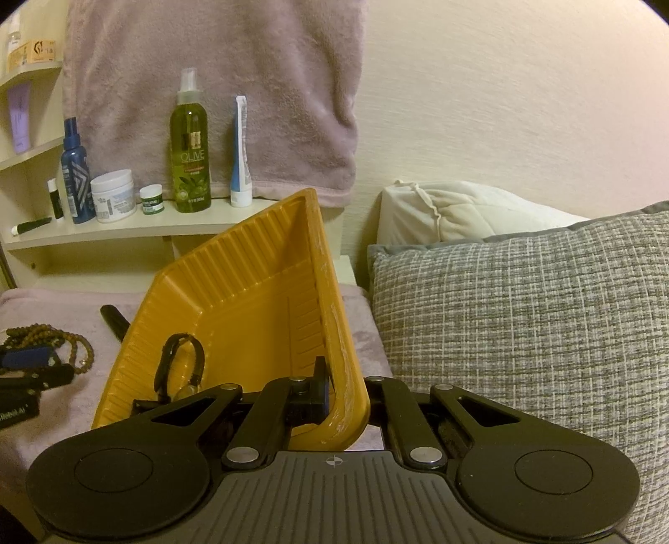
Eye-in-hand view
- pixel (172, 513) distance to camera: 36 mm
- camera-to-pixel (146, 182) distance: 354 mm
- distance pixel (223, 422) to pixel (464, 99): 493 mm
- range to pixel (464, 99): 377 mm
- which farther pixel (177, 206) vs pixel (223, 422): pixel (177, 206)
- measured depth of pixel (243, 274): 306 mm
